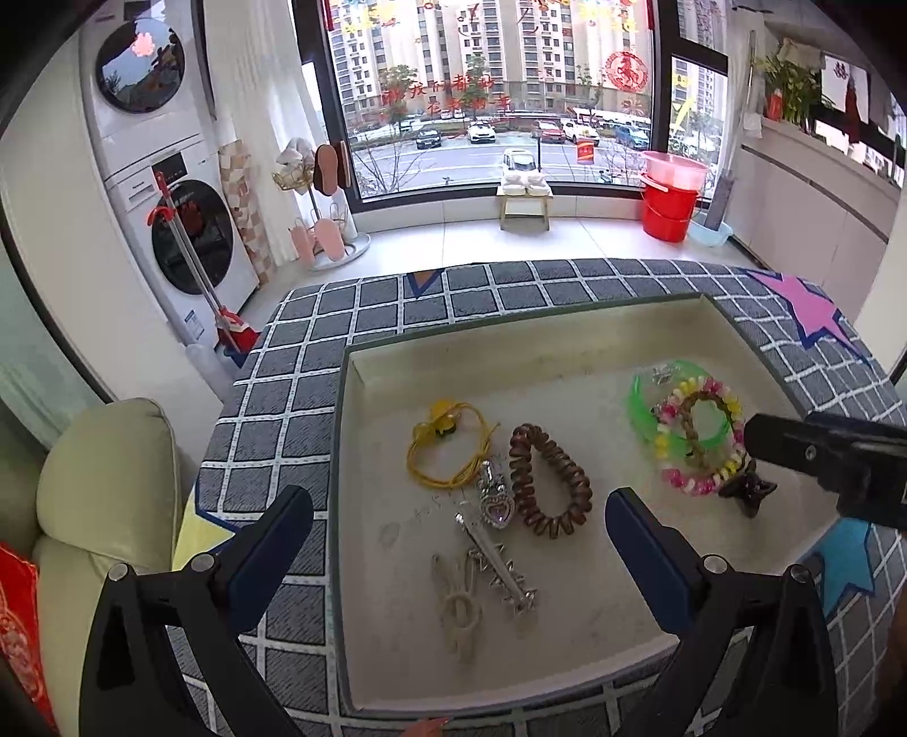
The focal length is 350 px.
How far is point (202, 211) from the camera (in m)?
1.028
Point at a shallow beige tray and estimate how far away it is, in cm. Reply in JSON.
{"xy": [559, 372], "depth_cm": 23.1}
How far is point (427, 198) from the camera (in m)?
1.690
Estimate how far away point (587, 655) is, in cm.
11.6
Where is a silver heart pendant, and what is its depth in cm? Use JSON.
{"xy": [496, 508], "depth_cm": 16.9}
